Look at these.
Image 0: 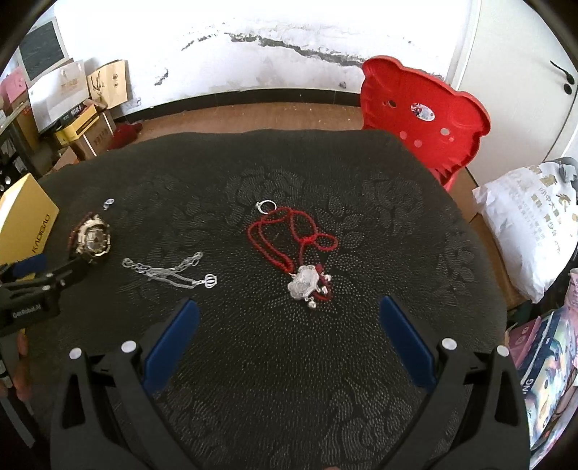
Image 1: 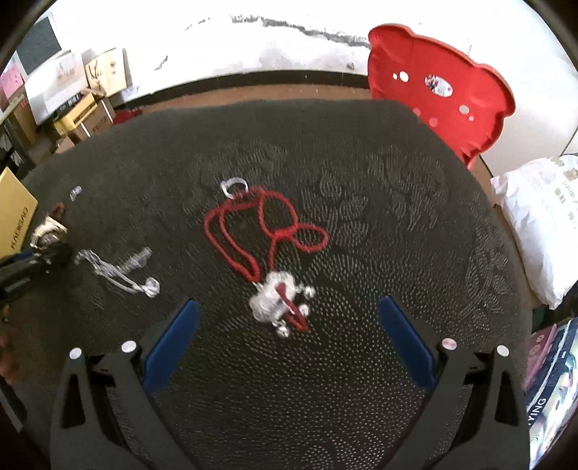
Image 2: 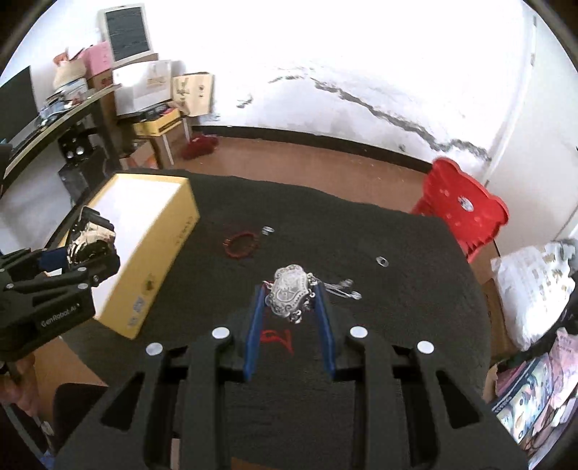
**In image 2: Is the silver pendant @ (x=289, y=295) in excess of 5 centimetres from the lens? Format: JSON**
{"answer": true}

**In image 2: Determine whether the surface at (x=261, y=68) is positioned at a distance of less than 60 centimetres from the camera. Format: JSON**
{"answer": false}

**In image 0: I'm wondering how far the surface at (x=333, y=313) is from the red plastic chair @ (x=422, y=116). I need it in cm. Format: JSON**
{"answer_cm": 47.2}

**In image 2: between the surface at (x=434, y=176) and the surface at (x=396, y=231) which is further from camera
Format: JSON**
{"answer": "surface at (x=434, y=176)"}

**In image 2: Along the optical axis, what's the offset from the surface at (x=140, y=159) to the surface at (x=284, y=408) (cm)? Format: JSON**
{"answer_cm": -83.0}

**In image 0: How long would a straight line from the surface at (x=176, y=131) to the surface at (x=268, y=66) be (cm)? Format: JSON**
{"answer_cm": 70.3}

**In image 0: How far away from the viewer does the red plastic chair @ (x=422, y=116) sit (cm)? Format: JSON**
{"answer_cm": 38.1}

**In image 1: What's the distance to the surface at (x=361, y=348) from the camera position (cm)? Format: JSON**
{"answer_cm": 11.5}

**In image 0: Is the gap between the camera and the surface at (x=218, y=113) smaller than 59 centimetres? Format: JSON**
{"answer": false}

